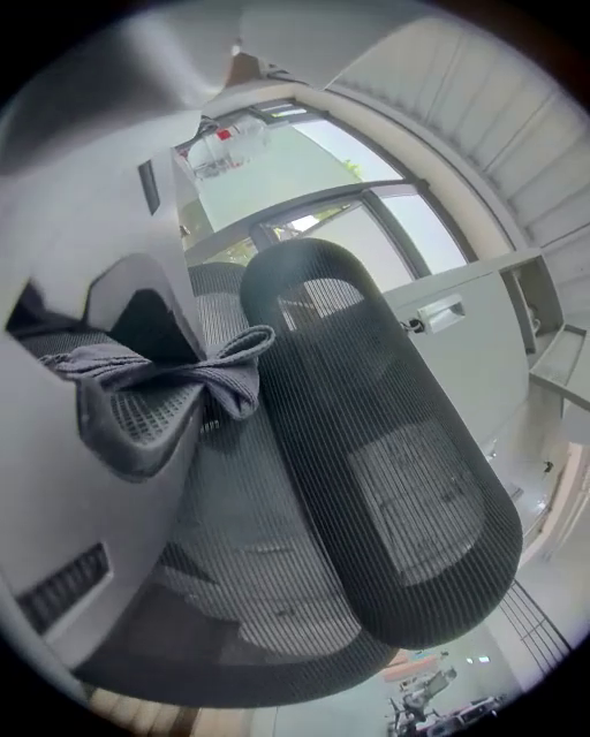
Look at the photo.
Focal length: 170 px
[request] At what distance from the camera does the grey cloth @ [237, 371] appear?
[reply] Depth: 10.8 cm.
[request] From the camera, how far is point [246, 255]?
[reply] 104.9 cm, roughly.
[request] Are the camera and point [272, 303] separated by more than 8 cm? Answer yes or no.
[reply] Yes
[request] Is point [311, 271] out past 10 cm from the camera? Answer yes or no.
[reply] Yes
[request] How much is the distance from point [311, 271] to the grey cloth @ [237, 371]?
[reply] The distance is about 13.2 cm.
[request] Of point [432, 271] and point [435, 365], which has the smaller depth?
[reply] Looks like point [435, 365].
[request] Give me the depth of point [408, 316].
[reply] Maybe 23.5 cm.
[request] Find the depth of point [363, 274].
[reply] About 17.2 cm.
